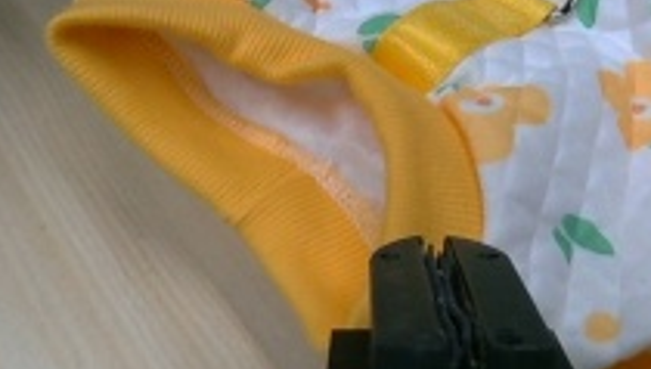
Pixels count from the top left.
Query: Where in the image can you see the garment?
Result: column 649, row 66
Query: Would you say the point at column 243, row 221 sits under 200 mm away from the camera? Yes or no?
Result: yes
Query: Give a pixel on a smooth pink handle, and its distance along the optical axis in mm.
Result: not in view
